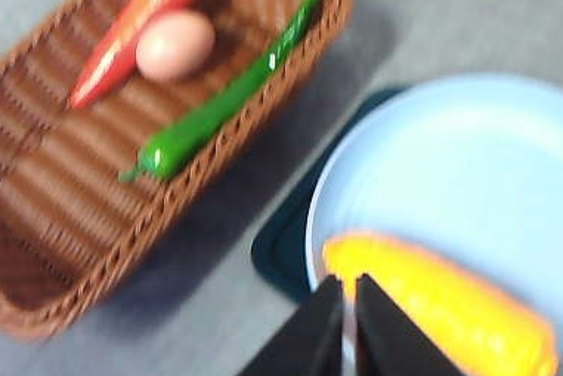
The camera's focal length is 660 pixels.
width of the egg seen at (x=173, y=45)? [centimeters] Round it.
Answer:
around 6 centimeters
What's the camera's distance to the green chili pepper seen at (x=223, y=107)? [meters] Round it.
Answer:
around 0.44 meters
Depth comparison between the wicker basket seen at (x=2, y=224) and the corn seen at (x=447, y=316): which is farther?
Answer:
the wicker basket
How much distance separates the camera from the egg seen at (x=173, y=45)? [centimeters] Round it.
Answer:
around 47 centimeters
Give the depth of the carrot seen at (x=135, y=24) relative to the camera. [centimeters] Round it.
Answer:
around 49 centimeters
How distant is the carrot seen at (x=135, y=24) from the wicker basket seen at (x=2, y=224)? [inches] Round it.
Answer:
around 7 inches
